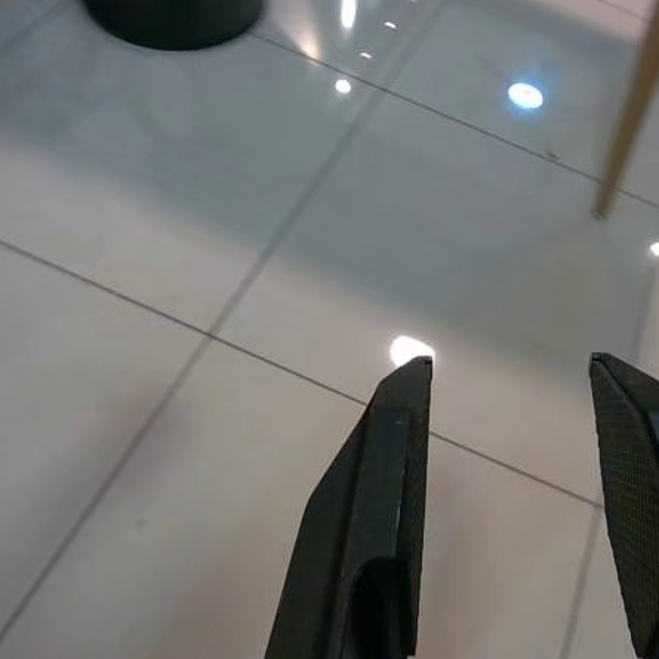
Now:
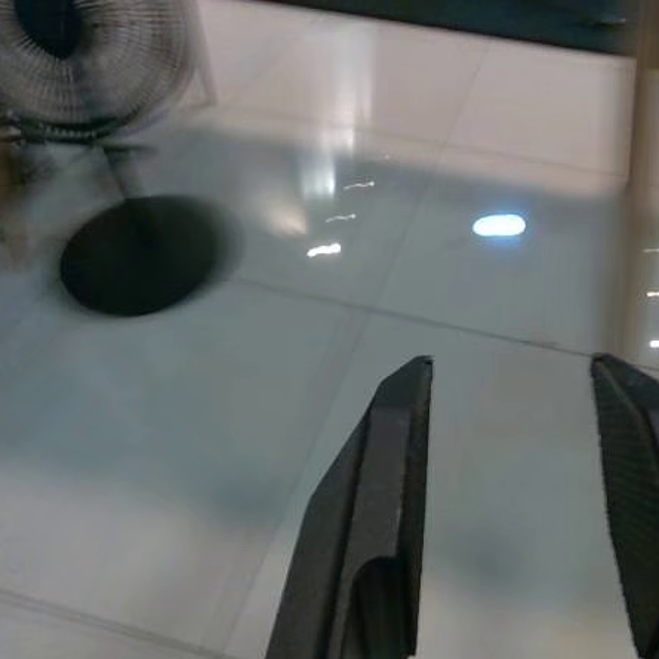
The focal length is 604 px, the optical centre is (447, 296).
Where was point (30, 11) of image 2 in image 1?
out of view
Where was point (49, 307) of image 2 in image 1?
[68, 23]
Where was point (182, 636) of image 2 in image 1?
[178, 320]
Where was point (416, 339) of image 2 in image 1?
[422, 125]
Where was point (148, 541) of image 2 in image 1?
[154, 242]
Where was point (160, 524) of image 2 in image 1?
[165, 231]
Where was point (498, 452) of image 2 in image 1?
[479, 233]
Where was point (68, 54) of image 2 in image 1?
out of view
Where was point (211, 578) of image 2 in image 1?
[207, 281]
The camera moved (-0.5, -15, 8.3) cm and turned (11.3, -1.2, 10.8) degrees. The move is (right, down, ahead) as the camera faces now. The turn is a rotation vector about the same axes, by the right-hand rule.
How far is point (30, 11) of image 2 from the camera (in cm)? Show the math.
Same point in image 1: out of view, so can't triangulate
Depth ≈ 80.5 cm
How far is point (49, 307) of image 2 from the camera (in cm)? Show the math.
Same point in image 1: (68, 23)
Lens distortion: small
Corrected for the turn = (68, 23) rotated by (-11.3, 1.2, -10.8) degrees = (75, 226)
Parallax in y = 226 − 307 = -81 px
Pixels from centre = 226 − 296 = -70 px
Depth = (focal length × move down − pixels from centre × move ahead) ÷ parallax = (604 × (-15) − (-70) × 8.3) ÷ (-81) = (-9060 − (-581)) ÷ (-81) = -8479 ÷ (-81) = 104.7 cm
